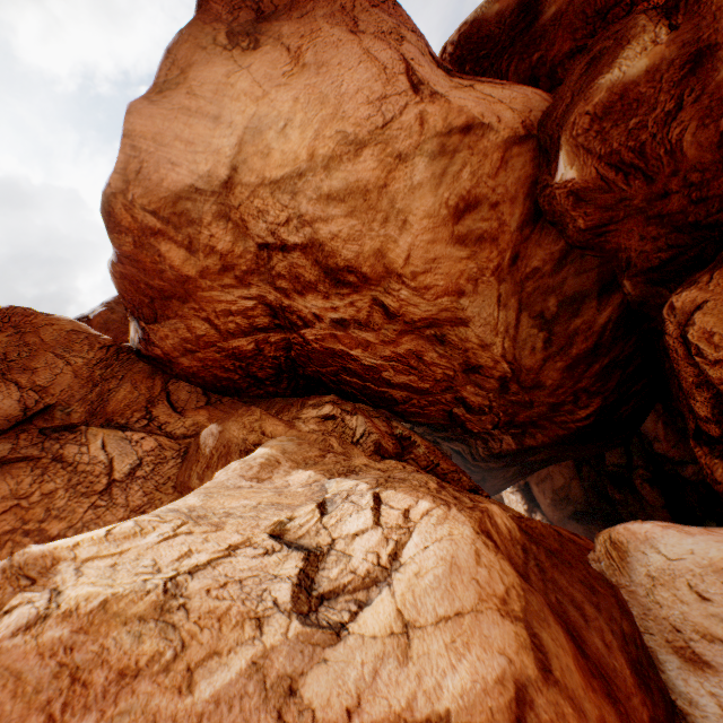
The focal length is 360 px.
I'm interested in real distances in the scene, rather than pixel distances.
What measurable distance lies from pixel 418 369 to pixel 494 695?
11.7 meters

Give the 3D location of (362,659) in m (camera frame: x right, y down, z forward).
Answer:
(0.01, 3.60, 4.37)

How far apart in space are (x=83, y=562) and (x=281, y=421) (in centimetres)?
923

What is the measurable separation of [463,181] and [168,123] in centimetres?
983

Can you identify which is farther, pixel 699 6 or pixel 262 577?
pixel 699 6

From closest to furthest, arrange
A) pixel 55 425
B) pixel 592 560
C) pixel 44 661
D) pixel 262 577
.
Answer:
pixel 44 661, pixel 262 577, pixel 592 560, pixel 55 425

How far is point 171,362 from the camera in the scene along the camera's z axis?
1841 cm

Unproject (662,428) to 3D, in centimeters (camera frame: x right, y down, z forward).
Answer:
(1836, 410, 2205)

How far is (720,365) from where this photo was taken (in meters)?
8.79

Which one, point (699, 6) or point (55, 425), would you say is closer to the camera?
point (699, 6)

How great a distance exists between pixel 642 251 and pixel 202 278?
15566 mm

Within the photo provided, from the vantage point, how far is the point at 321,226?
11.8m

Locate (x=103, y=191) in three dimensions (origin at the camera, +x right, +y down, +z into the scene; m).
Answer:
(-8.71, -5.74, 12.20)

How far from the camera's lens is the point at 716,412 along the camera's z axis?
32.8ft

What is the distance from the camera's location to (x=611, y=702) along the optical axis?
4711mm

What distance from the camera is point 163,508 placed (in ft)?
24.9

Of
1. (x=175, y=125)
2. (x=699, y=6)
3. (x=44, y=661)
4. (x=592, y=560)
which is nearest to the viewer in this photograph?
(x=44, y=661)

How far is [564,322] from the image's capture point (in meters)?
12.9

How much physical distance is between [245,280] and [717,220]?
1535cm

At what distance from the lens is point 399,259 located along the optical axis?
1205 centimetres

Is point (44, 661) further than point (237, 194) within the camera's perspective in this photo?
No

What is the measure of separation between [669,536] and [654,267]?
10.1m

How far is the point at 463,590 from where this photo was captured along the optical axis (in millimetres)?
5023
